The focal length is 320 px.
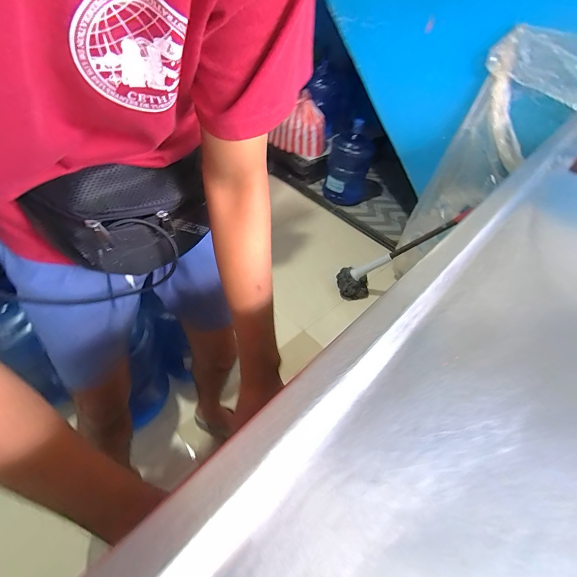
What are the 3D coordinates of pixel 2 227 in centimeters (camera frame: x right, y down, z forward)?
(-34.7, -7.3, 38.2)

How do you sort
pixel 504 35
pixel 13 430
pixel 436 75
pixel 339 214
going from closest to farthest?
pixel 13 430, pixel 504 35, pixel 436 75, pixel 339 214

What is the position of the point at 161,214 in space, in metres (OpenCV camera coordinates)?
(-0.145, -0.084, 0.362)

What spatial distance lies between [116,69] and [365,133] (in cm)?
179.5

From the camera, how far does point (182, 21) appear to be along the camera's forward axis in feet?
0.606

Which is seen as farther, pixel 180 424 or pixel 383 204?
pixel 383 204

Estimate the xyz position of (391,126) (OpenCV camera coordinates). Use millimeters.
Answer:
(472, -747, 1494)

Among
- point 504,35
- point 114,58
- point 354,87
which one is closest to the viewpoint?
point 114,58

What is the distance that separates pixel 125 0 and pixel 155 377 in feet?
2.944

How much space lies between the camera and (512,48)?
1007 millimetres

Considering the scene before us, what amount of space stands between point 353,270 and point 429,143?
627 mm

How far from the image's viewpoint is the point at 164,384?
1.051 meters

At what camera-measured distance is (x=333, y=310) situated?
154.6 centimetres

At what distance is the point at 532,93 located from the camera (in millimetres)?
1055

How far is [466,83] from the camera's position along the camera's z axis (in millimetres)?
1187

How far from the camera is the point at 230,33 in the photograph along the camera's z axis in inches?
8.31

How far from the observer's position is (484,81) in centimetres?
111.8

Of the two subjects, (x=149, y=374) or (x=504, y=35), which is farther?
(x=504, y=35)

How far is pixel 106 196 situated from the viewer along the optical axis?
0.330 metres

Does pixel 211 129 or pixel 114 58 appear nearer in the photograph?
pixel 114 58

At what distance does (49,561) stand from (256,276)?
107.9 cm

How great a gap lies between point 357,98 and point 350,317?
1.505m

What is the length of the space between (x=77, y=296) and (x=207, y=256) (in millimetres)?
194
